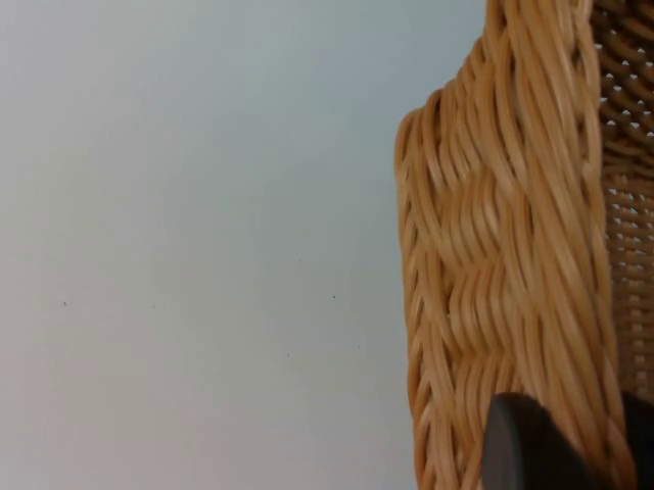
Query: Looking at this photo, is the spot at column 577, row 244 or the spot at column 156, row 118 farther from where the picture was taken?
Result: the spot at column 156, row 118
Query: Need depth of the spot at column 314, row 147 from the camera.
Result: ~34.9 cm
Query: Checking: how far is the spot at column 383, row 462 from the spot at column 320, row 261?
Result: ~10.7 cm
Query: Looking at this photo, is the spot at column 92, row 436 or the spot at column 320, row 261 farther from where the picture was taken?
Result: the spot at column 320, row 261
